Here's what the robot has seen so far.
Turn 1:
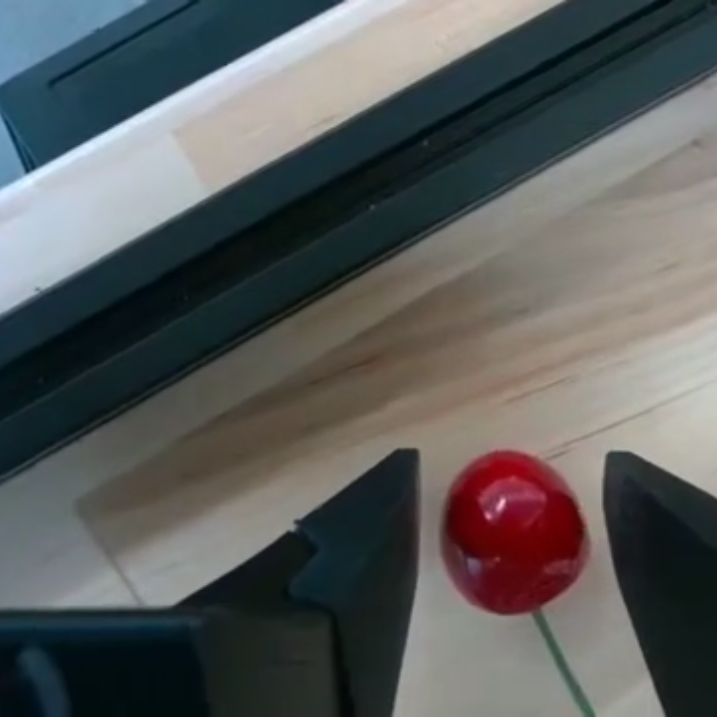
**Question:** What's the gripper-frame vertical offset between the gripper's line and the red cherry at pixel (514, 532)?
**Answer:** Down: 0.6 centimetres

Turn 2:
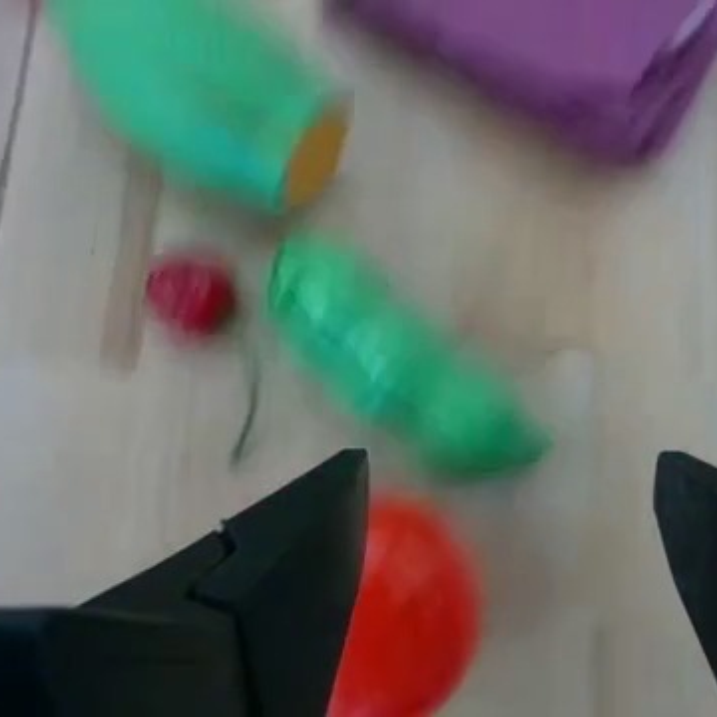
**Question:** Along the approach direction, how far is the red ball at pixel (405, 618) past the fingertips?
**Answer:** 1.6 centimetres

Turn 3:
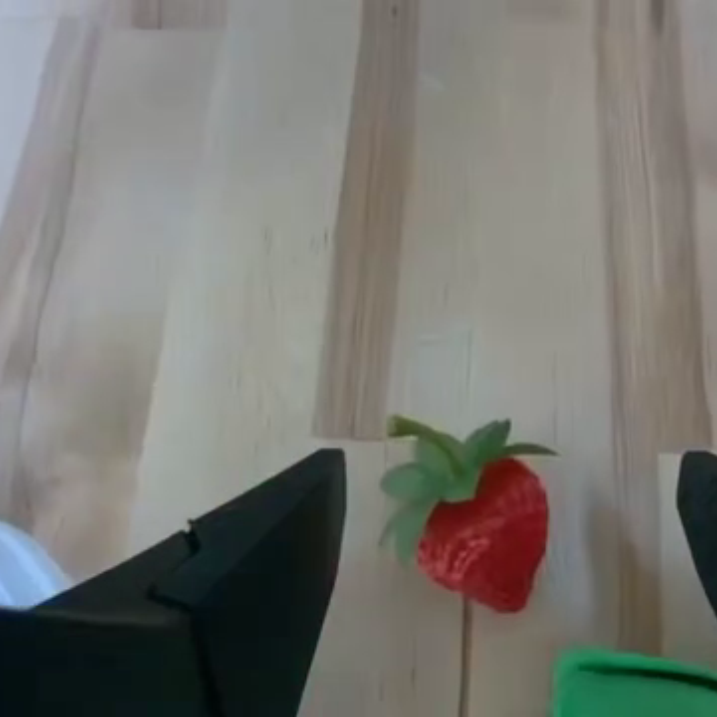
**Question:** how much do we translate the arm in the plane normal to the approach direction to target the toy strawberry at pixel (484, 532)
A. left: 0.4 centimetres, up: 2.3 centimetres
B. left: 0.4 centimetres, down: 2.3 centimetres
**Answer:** B

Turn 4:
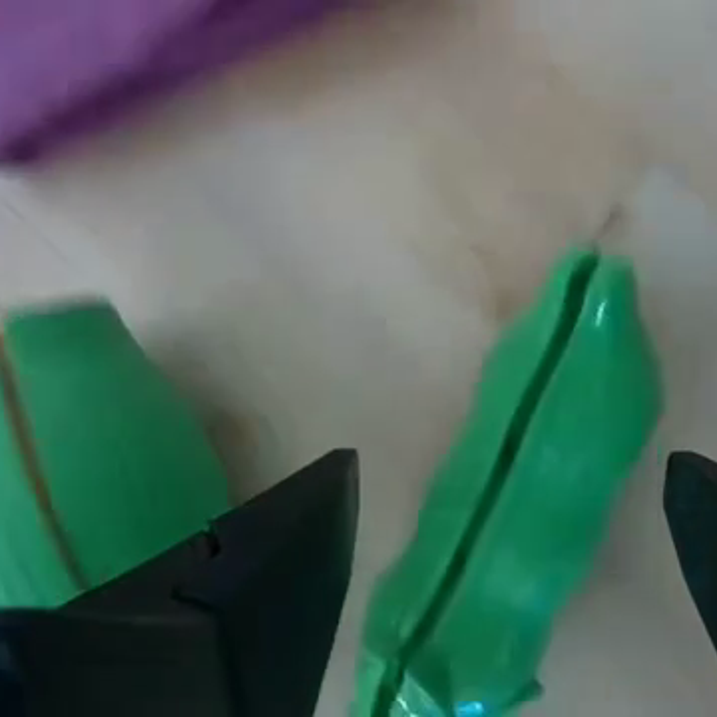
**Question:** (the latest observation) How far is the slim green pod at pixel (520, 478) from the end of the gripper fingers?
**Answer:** 0.2 centimetres

